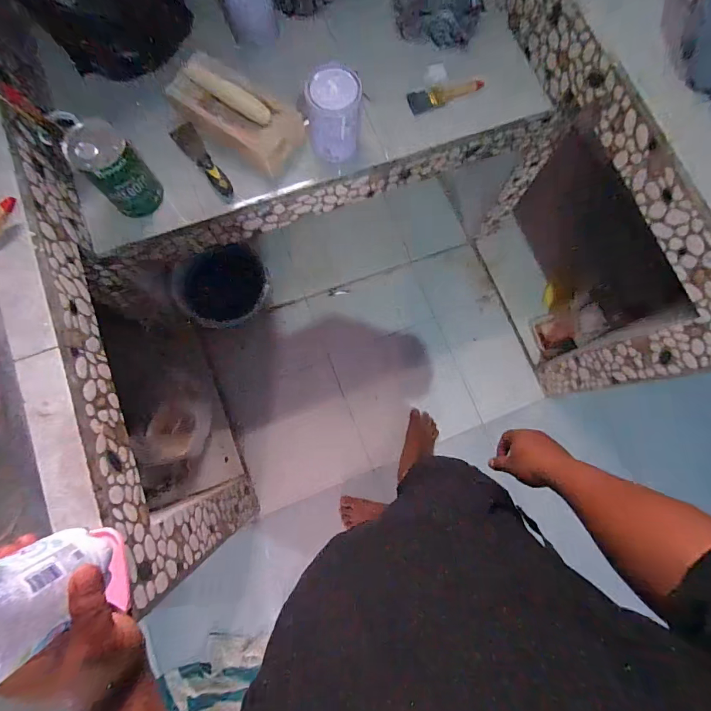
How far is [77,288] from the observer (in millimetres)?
619

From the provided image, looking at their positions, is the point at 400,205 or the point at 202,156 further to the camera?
the point at 400,205

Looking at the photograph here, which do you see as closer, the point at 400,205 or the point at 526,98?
the point at 526,98

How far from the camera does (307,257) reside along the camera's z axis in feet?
4.113

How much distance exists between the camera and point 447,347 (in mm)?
1316

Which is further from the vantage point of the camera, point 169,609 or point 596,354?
point 169,609

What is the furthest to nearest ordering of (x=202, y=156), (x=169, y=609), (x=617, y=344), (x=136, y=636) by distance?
(x=169, y=609)
(x=617, y=344)
(x=202, y=156)
(x=136, y=636)

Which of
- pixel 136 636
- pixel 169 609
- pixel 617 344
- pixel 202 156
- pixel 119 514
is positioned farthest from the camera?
pixel 169 609

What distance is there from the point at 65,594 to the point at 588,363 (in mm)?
1127

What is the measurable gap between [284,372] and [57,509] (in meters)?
0.807

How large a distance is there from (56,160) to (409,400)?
3.528ft

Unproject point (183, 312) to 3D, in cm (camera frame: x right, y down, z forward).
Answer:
(-45.9, -11.5, 102.6)

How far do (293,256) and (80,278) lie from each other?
2.203 ft

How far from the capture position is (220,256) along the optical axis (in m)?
1.010

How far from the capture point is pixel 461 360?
131.4 cm

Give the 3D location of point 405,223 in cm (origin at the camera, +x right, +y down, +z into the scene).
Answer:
(17.5, -46.1, 133.6)

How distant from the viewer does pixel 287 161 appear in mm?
749

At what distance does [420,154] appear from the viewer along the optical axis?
0.816 metres

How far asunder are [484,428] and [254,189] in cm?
99.7

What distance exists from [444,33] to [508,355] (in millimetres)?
908

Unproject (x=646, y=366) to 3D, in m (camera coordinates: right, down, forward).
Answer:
(0.641, 0.024, 0.846)

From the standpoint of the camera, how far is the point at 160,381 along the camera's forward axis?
1.018 metres

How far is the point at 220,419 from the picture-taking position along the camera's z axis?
117.7cm
